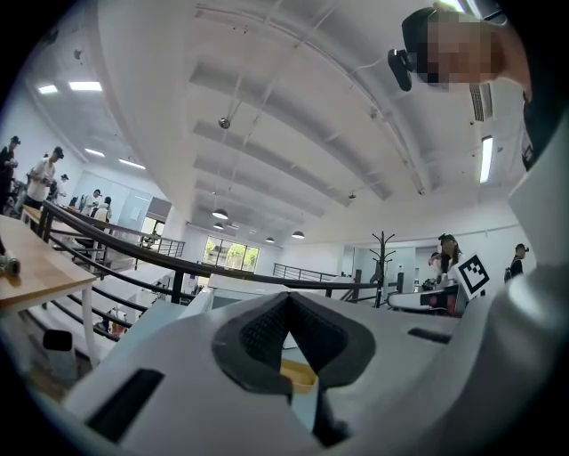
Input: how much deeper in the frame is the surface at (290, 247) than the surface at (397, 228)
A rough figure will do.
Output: 2.6 m
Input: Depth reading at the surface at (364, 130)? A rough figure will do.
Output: 2.2 m
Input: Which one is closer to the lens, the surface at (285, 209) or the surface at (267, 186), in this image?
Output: The surface at (267, 186)
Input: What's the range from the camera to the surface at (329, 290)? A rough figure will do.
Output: 1.4 m
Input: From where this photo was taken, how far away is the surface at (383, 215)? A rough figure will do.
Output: 4.2 m
